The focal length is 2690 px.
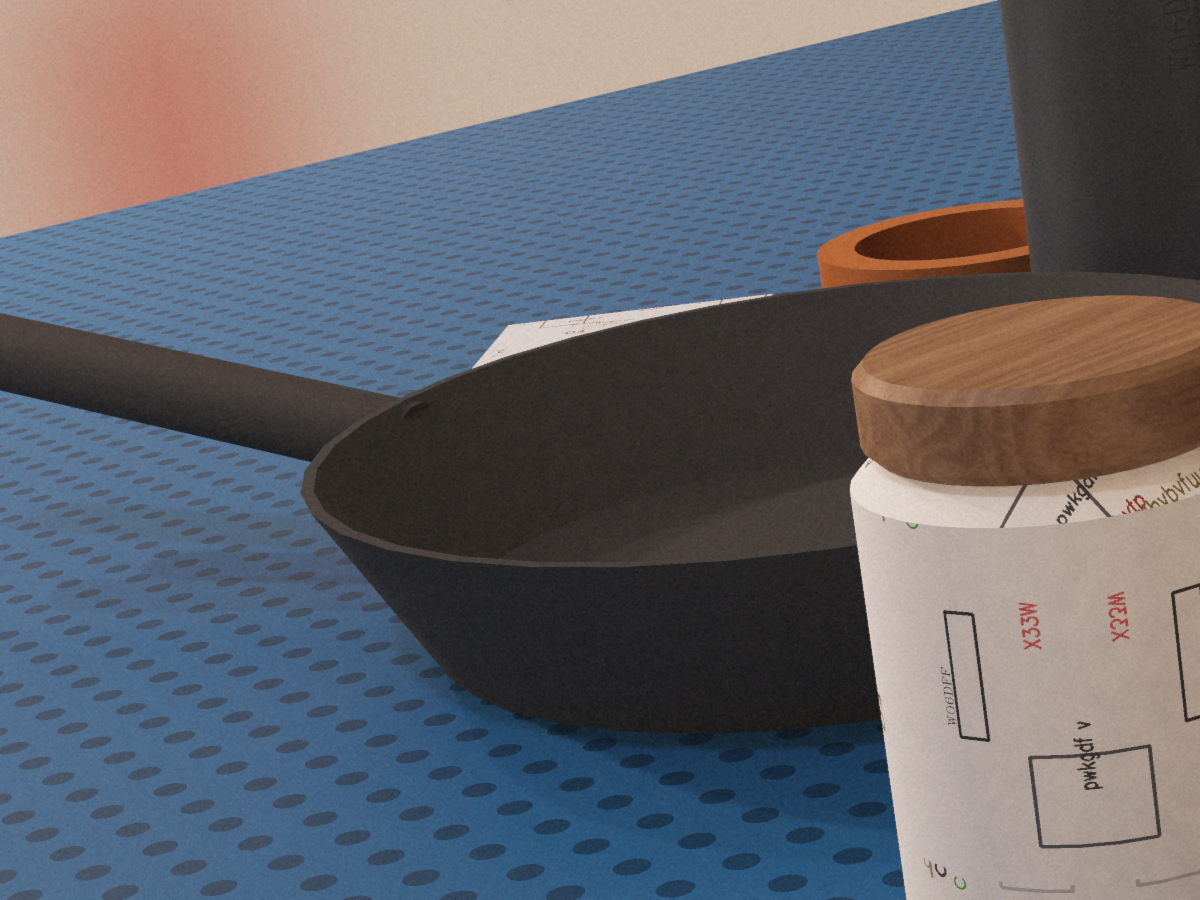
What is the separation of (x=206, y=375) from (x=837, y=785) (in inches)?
10.40

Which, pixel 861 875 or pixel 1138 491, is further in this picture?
pixel 861 875

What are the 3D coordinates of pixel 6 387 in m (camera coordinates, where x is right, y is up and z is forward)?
(-0.167, 0.018, 0.756)

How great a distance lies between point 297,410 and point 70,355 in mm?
78

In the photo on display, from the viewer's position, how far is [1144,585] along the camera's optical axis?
399 millimetres

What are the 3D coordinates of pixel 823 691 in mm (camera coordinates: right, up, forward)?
(45, -49, 542)

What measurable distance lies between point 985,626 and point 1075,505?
0.076 ft

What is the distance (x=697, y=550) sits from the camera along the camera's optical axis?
0.666 meters

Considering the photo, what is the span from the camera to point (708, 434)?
73.1 cm

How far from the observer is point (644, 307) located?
0.977 meters

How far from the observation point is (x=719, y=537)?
0.674m

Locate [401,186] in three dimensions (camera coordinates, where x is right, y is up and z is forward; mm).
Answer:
(-100, 133, 1355)

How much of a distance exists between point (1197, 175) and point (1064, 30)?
55 millimetres

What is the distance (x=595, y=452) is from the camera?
2.363ft

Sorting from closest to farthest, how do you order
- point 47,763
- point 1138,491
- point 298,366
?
point 1138,491, point 47,763, point 298,366

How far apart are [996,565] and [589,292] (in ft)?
2.057

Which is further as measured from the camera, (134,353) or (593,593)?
(134,353)

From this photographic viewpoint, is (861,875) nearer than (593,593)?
Yes

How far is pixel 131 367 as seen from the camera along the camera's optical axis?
2.392 feet

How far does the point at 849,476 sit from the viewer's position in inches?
27.89

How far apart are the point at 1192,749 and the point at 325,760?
0.226 meters

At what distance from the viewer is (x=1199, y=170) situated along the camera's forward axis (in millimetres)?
748

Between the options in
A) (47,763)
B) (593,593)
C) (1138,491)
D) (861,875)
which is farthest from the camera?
(47,763)
